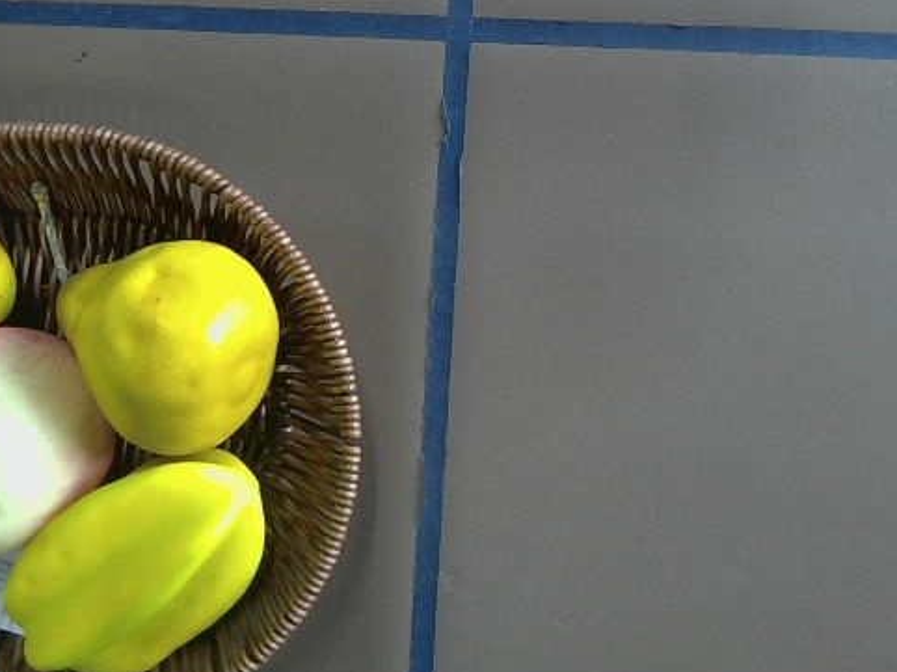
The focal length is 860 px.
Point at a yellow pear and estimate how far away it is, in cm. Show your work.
Location: (172, 343)
Edge pixels: (136, 251), (227, 439)
Span in the image = sqrt((227 - 136)**2 + (439 - 251)**2) = 209 px
True span ~ 7.4 cm
Depth = focal length * true span / span in the image = 860 * 7.4 / 209 = 30.4 cm
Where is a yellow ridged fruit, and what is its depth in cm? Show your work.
Location: (140, 566)
Edge pixels: (25, 648), (258, 484)
Span in the image = sqrt((258 - 25)**2 + (648 - 484)**2) = 285 px
True span ~ 9.9 cm
Depth = focal length * true span / span in the image = 860 * 9.9 / 285 = 29.9 cm
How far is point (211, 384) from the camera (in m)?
0.289
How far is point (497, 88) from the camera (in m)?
0.351
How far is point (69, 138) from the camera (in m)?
0.316
